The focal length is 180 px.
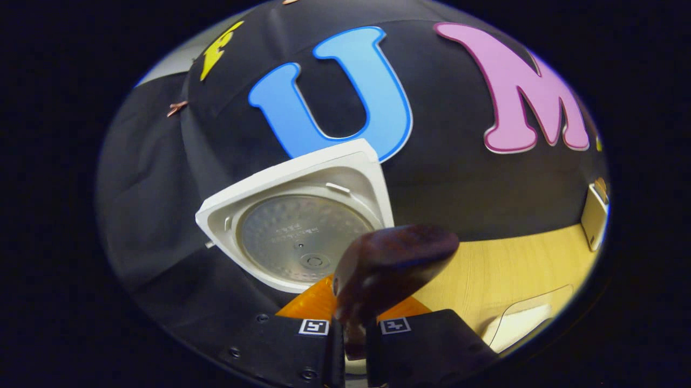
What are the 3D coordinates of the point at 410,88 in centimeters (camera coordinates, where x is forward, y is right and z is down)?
(19.6, 9.4, -18.8)

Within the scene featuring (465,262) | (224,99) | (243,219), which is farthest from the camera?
(465,262)

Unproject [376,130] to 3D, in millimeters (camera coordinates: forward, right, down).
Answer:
(258, 48, -126)

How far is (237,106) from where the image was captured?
0.986 ft

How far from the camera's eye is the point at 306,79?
22.6 cm

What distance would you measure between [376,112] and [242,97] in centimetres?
31.3

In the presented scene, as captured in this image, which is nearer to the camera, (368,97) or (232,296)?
(368,97)

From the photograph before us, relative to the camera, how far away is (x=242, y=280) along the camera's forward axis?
1.833 ft

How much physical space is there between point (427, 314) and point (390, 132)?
0.884 ft

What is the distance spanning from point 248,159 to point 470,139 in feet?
1.645

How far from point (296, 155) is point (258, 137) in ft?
0.387

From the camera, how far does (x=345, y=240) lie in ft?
0.645

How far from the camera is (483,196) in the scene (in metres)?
0.283

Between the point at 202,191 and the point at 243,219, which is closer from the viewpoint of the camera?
the point at 243,219

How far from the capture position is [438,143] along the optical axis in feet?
0.800

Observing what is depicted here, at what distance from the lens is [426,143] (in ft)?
0.828

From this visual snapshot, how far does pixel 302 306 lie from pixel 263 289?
67.9 centimetres

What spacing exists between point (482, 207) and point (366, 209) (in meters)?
0.315

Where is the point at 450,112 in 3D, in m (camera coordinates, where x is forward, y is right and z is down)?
(0.199, 0.159, -0.151)

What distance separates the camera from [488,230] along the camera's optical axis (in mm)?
349

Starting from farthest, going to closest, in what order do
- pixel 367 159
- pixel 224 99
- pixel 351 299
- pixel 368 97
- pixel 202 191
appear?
pixel 202 191, pixel 224 99, pixel 368 97, pixel 367 159, pixel 351 299

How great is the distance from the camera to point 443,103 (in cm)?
19.4

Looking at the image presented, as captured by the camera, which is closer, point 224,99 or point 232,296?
point 224,99
